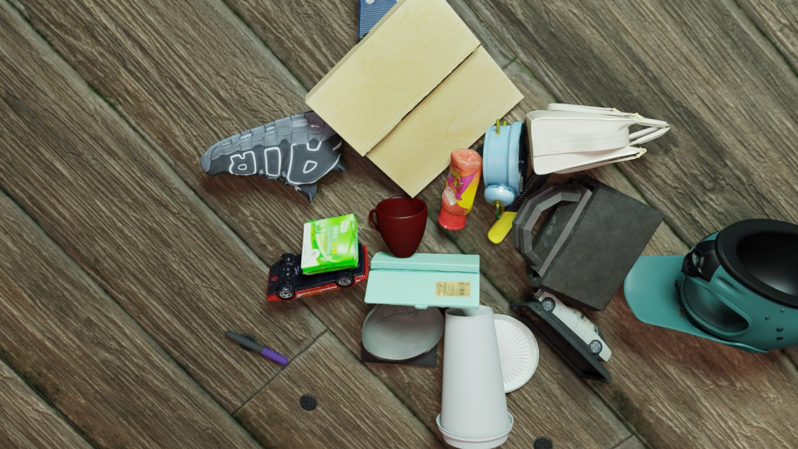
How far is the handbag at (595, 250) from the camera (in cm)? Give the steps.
Opposite edges: (518, 210), (632, 267)
Physical size ≈ 20.6 cm
Size in pixels = √((632 − 518)² + (267 − 210)²) = 127 px
Focal length ≈ 570 px
Depth = focal length × physical size / size in pixels = 570 × 20.6 / 127 = 92.5 cm
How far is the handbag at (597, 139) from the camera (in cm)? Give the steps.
Opposite edges: (528, 136), (669, 130)
Physical size ≈ 20.8 cm
Size in pixels = √((669 − 528)² + (136 − 130)²) = 141 px
Depth = focal length × physical size / size in pixels = 570 × 20.8 / 141 = 84.1 cm
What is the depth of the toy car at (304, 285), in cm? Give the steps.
Opposite edges: (267, 279), (369, 266)
Physical size ≈ 18.1 cm
Size in pixels = √((369 − 267)² + (279 − 266)²) = 103 px
Depth = focal length × physical size / size in pixels = 570 × 18.1 / 103 = 100.2 cm
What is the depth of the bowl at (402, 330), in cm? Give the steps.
Opposite edges: (361, 332), (443, 332)
Physical size ≈ 14.5 cm
Size in pixels = 443 − 361 = 82 px
Depth = focal length × physical size / size in pixels = 570 × 14.5 / 82 = 100.8 cm
